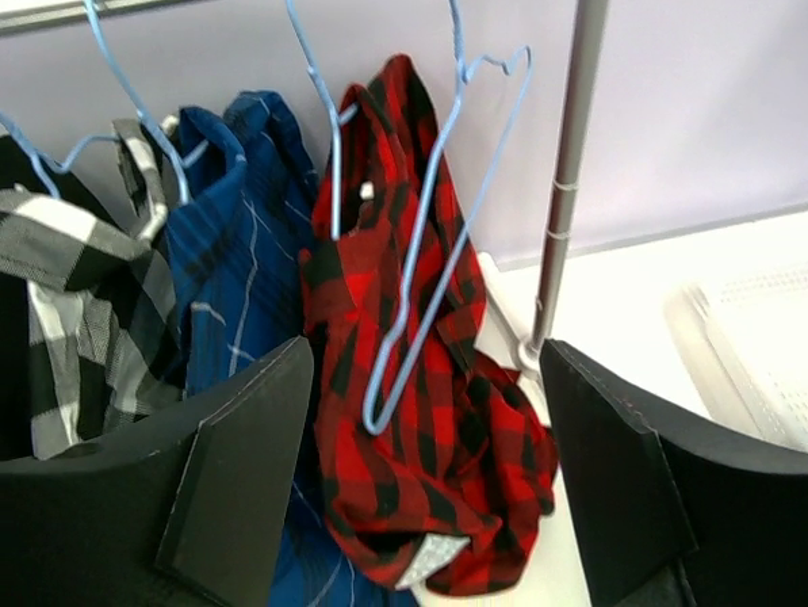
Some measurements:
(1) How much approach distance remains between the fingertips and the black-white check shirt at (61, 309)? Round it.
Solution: 9 centimeters
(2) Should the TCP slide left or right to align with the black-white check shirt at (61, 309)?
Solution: Left
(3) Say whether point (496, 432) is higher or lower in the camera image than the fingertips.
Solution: Lower
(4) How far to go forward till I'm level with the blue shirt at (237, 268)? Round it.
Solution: 15 centimeters
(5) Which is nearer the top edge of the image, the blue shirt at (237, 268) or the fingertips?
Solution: The blue shirt at (237, 268)
